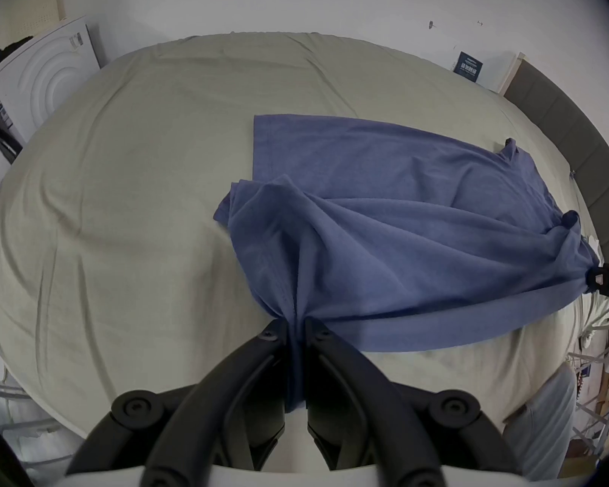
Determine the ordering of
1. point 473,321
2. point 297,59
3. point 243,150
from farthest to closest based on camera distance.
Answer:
point 297,59
point 243,150
point 473,321

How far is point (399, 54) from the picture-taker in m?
0.535

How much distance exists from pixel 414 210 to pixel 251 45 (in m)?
0.596

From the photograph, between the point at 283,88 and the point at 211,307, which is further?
the point at 283,88

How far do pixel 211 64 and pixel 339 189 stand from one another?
1.343 feet

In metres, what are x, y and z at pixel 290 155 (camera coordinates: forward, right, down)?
(0.210, -0.014, -0.092)

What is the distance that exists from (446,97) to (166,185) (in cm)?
60.9

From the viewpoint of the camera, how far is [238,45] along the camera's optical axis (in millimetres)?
391

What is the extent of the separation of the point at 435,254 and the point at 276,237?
13.5 cm

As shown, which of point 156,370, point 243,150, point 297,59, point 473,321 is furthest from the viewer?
point 297,59

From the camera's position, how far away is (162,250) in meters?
0.155

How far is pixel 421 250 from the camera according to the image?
16.6cm

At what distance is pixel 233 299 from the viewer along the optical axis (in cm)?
14.9

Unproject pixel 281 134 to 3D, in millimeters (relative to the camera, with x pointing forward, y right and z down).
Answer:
(221, -25, -123)

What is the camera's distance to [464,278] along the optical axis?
16.2 centimetres

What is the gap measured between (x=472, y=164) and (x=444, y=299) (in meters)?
0.223

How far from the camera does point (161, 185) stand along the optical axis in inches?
7.11

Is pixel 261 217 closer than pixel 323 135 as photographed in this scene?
Yes

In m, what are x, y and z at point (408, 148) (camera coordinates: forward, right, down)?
(0.235, 0.134, -0.117)

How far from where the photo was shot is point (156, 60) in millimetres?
348

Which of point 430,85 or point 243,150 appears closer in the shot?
point 243,150

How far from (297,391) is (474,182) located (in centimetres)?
31.1

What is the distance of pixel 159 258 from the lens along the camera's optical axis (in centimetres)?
15.2
